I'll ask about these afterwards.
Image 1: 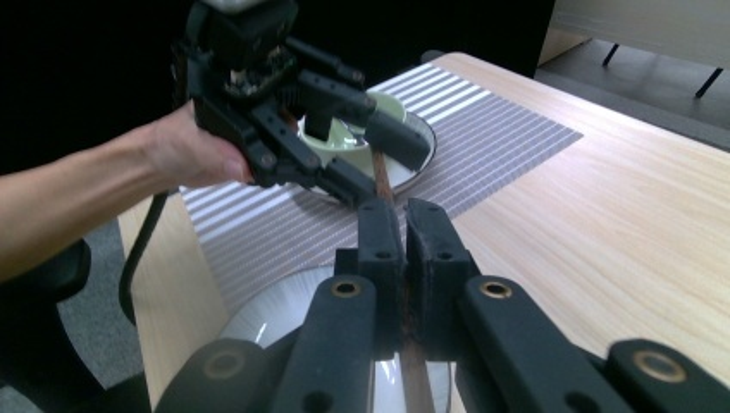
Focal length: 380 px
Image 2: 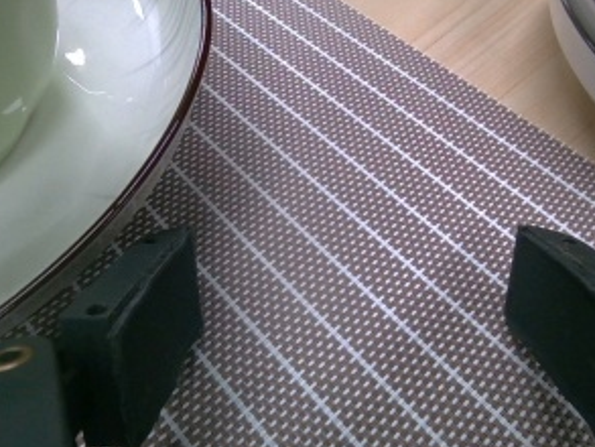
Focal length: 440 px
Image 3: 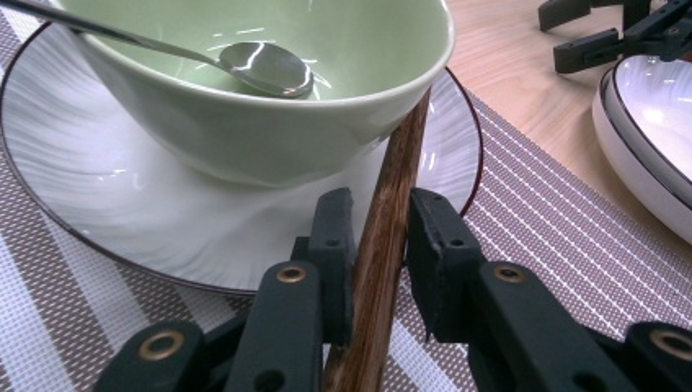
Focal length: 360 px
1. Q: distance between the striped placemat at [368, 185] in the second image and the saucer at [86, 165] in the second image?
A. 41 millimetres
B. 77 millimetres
B.
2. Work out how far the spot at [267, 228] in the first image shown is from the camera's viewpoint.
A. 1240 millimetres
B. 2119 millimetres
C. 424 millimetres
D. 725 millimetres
C.
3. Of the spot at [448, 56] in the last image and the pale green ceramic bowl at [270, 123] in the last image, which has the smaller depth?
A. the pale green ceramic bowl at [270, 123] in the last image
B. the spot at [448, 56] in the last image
A.
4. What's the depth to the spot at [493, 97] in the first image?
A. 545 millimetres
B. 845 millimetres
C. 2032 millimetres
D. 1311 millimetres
A.
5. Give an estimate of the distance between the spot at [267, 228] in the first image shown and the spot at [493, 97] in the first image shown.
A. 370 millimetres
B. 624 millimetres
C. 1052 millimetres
A.
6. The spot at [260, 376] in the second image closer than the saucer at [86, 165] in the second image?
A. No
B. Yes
B.
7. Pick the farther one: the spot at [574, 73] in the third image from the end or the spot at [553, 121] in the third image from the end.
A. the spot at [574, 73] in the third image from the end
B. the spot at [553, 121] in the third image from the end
A.
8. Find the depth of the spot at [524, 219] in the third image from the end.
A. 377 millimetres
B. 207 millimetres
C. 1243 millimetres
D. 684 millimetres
A.
